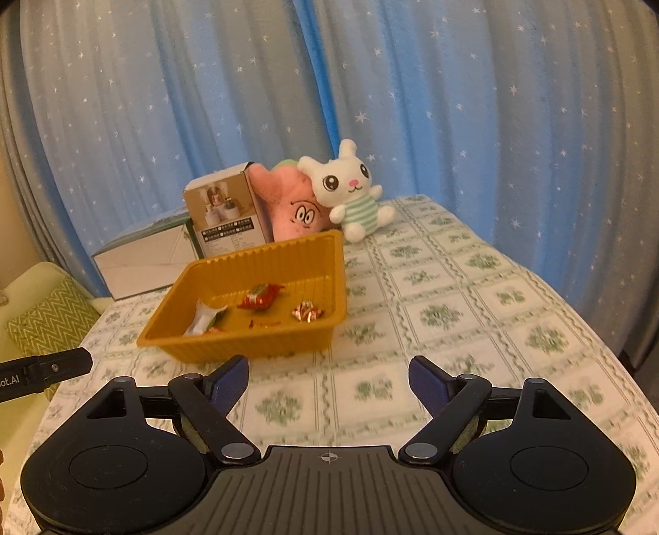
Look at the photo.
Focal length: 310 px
Let me know whether the point at x=424, y=297 is farther from the camera than 0.9 m. (yes/no)
no
Let me know whether the point at x=512, y=81 is farther from the camera than 0.43 m. (yes/no)
yes
Let me know whether the point at x=494, y=87 is farther from the camera than 0.3 m. (yes/no)
yes
Let me know whether the point at x=546, y=99 is farther from the camera than 1 m. (yes/no)
no
